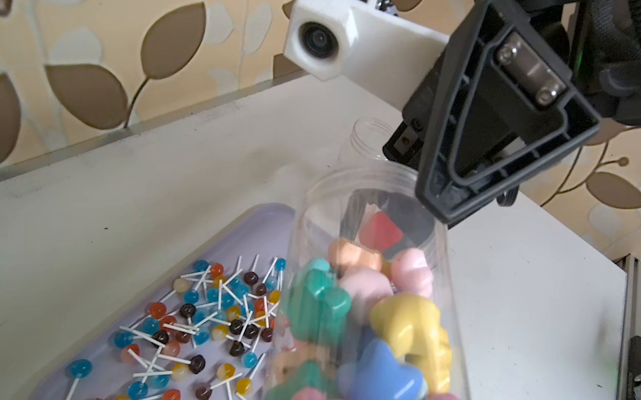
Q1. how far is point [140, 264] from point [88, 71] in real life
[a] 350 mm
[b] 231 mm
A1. [b] 231 mm

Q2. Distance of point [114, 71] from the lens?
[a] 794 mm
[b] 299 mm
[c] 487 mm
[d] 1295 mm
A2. [c] 487 mm

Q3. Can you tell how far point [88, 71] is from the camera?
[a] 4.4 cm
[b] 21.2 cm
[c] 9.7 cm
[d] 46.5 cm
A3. [d] 46.5 cm

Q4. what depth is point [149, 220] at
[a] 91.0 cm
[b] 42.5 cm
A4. [b] 42.5 cm

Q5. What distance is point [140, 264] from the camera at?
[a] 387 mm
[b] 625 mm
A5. [a] 387 mm

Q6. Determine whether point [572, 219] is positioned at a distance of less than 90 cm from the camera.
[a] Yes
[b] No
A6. [a] Yes

